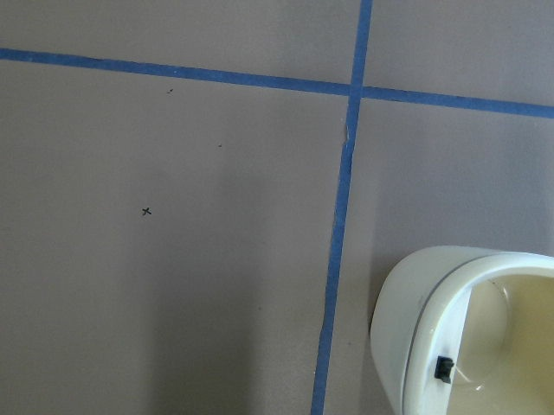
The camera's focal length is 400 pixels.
| point column 446, row 313 range from camera | 8.2 inches |
| depth of point column 93, row 385 | 13.6 inches |
| more distant: point column 81, row 194 or point column 419, row 264 | point column 81, row 194 |
